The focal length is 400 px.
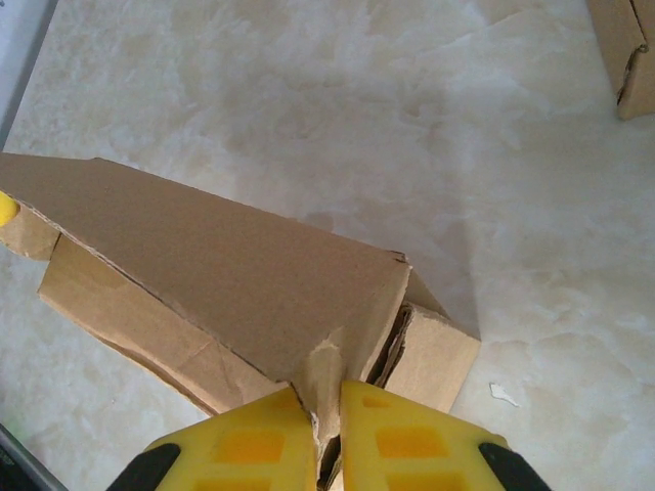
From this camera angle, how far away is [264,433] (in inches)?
2.71

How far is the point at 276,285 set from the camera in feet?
0.272

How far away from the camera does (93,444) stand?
1.150 ft

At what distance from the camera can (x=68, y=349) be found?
0.393 m

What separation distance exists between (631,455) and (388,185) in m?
0.194

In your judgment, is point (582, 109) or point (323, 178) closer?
point (582, 109)

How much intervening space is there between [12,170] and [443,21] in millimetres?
271

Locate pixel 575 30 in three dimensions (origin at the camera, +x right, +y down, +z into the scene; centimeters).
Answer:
(14.8, -13.1, 23.8)

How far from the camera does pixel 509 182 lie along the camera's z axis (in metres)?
0.238

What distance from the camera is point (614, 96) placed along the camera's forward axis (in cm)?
22.2

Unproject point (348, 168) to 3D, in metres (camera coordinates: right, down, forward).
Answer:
(0.015, -0.059, 0.290)

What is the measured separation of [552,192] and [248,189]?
0.218 m

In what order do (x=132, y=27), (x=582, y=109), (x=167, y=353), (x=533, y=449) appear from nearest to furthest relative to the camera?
(x=167, y=353) → (x=533, y=449) → (x=582, y=109) → (x=132, y=27)

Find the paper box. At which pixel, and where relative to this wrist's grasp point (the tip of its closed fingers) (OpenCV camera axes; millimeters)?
[225, 276], offset (-22, -30, -9)

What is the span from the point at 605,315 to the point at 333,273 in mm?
183

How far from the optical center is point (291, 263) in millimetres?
91

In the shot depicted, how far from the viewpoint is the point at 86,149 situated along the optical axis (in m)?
0.451

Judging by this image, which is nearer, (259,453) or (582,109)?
(259,453)
